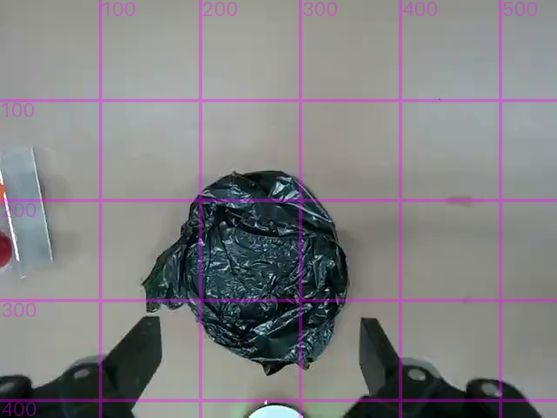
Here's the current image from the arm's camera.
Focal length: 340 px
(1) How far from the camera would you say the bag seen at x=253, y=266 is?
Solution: Approx. 0.666 m
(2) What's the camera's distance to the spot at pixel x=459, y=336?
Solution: Approx. 0.700 m
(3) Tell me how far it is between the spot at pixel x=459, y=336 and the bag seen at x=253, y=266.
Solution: Approx. 0.454 m
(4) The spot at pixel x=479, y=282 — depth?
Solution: Approx. 0.673 m
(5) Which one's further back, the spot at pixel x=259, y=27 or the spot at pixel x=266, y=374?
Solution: The spot at pixel x=266, y=374
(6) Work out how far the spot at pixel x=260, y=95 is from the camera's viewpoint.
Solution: Approx. 0.602 m
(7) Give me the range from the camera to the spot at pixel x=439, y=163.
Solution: Approx. 0.624 m
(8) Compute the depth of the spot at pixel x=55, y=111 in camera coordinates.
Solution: Approx. 0.613 m
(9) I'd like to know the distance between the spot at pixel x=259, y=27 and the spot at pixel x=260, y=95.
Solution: Approx. 0.112 m
